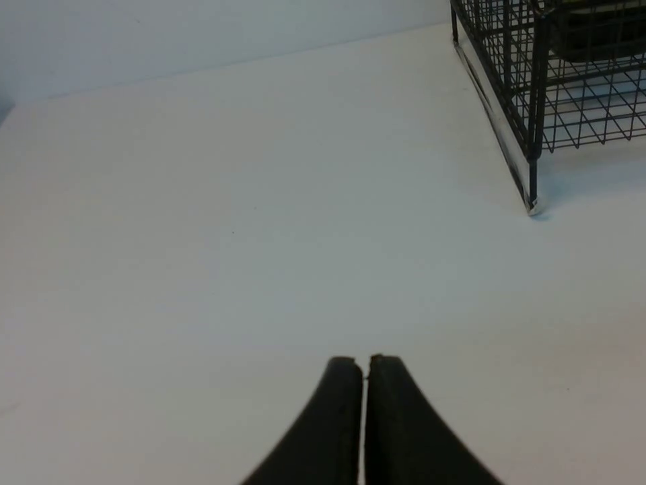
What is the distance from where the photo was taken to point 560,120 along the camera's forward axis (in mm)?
425

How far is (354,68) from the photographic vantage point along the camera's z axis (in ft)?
1.808

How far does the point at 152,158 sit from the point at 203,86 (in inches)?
4.44

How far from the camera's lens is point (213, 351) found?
1.107ft

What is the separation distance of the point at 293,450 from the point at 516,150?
355 millimetres

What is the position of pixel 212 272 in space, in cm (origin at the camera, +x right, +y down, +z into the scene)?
(-6.9, 1.9, 38.5)

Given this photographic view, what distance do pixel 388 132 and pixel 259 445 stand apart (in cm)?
26.5

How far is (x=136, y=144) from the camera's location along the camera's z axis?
1.699 feet

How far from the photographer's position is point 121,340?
0.355 m

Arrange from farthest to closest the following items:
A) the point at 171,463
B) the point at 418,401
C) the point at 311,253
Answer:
the point at 311,253 > the point at 171,463 > the point at 418,401

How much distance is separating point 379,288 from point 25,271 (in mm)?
240

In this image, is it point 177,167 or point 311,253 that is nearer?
point 311,253

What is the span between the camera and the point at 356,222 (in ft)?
1.294

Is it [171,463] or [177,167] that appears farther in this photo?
[177,167]

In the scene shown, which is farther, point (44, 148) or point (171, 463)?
point (44, 148)

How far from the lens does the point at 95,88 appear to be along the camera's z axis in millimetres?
603

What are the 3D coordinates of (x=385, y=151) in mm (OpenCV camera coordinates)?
(47, -67, 448)

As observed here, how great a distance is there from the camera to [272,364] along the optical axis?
324mm

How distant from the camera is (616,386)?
0.905 ft

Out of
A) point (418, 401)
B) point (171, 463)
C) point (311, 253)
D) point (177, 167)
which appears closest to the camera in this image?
point (418, 401)

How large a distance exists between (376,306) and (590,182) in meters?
0.164

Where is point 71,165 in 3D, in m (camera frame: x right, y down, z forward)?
(-0.204, -0.063, 0.509)

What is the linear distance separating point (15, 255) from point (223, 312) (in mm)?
174
